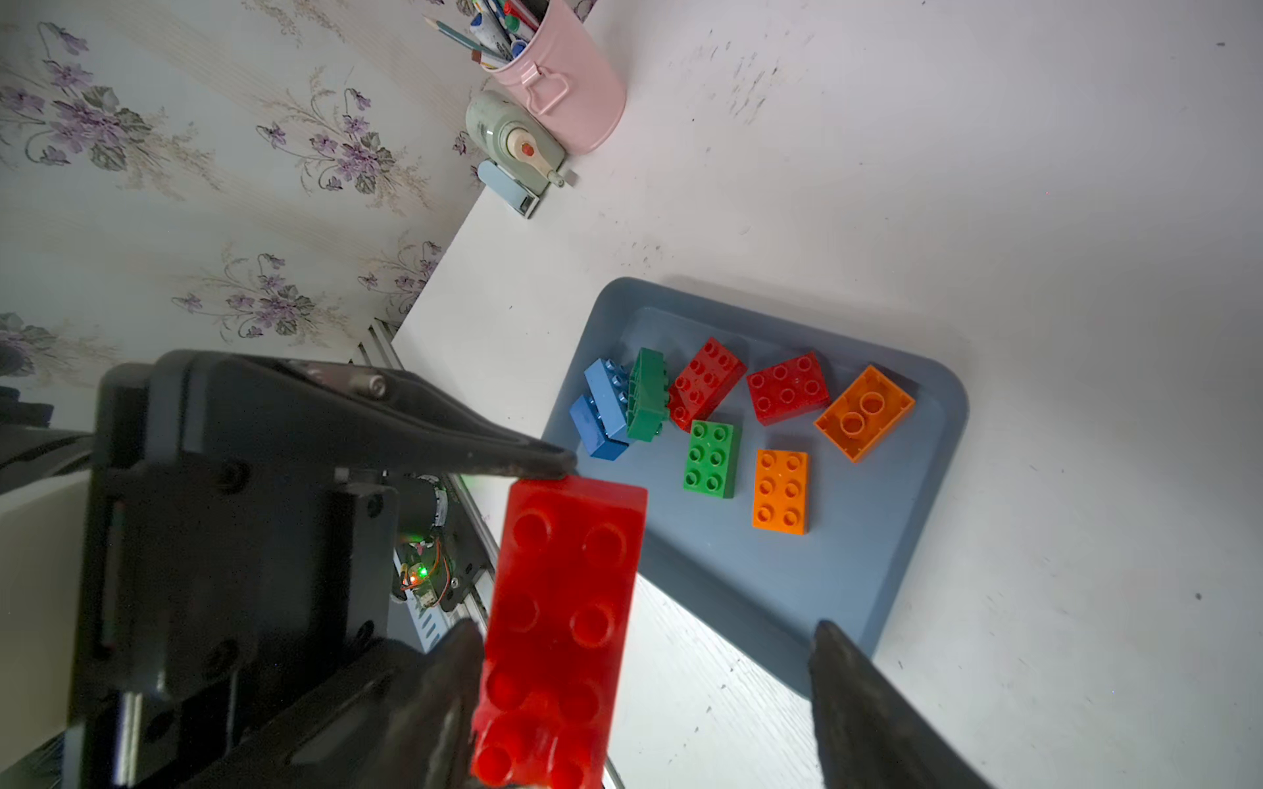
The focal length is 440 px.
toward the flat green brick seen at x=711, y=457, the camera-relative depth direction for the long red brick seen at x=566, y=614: farther
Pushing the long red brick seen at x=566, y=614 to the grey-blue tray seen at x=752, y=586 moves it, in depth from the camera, farther
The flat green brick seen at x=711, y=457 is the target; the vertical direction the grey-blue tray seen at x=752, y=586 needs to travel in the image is up.
